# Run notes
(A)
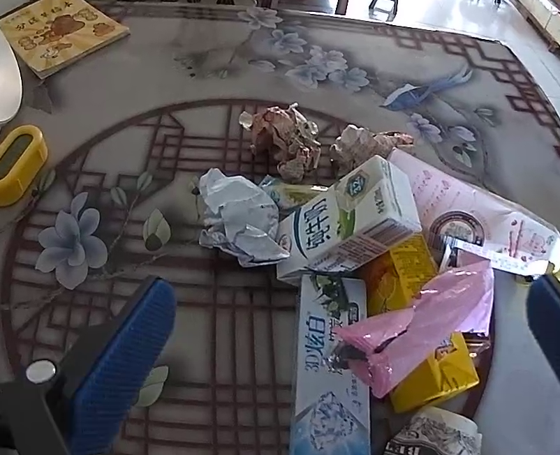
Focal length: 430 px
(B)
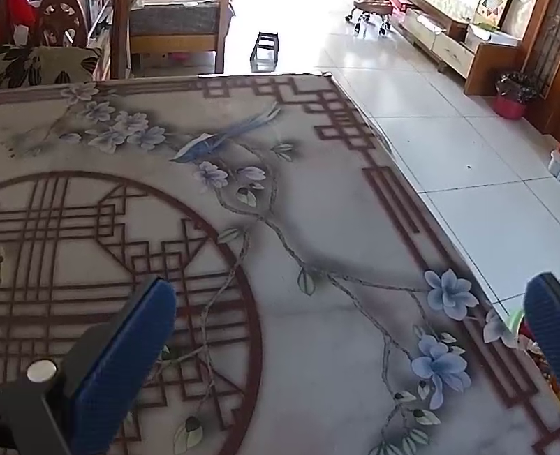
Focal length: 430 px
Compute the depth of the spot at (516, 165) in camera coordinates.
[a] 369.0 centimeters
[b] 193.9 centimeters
b

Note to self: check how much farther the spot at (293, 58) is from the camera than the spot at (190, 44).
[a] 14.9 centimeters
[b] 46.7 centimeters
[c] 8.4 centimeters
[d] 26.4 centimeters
b

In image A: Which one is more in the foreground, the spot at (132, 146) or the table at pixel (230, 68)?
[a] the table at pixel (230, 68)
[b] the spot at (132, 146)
b

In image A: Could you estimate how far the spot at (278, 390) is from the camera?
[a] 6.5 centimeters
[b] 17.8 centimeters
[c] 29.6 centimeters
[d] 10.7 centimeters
c

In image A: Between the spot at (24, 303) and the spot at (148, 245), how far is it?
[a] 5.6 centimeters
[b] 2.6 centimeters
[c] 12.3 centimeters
c

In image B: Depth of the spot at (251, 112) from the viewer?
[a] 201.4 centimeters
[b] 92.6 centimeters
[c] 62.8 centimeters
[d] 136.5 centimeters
c

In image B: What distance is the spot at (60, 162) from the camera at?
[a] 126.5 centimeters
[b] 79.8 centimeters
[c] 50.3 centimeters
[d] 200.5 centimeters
c

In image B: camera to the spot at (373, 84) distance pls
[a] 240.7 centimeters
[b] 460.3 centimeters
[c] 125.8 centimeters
a

